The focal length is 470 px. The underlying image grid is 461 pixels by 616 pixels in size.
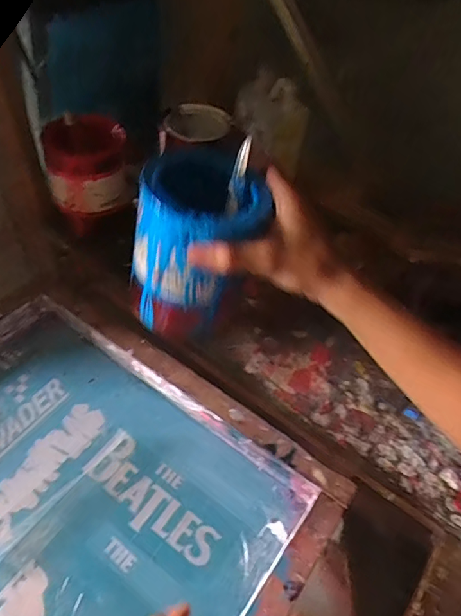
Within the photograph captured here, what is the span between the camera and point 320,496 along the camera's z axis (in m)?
0.44

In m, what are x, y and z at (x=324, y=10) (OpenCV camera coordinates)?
(0.137, -0.431, 0.677)

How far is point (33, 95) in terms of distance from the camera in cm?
72.3

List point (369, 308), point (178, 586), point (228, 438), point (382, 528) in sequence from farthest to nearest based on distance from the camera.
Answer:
point (382, 528) → point (228, 438) → point (178, 586) → point (369, 308)

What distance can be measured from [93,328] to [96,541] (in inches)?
8.77

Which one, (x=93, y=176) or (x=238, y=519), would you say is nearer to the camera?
(x=238, y=519)

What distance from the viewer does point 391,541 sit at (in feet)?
1.90

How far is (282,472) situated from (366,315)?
19.3 cm

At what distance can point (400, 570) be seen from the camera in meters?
0.56

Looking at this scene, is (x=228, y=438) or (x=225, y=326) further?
(x=225, y=326)

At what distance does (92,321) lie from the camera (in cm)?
54.2

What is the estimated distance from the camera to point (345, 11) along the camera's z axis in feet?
2.08

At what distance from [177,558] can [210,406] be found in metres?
0.14

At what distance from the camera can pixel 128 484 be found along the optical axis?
1.550 ft

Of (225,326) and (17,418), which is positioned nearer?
(17,418)

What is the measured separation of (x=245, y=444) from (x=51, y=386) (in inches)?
9.10

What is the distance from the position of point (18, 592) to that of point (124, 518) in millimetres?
104

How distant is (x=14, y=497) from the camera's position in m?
0.46

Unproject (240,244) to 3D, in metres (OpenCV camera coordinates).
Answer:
(0.008, -0.049, 0.362)

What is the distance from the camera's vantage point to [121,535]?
44.1 cm

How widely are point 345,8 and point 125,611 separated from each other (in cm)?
74.4

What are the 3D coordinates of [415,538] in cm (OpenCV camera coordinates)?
(22.8, 28.4, 57.5)

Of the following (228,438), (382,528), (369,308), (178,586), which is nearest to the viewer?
(369,308)
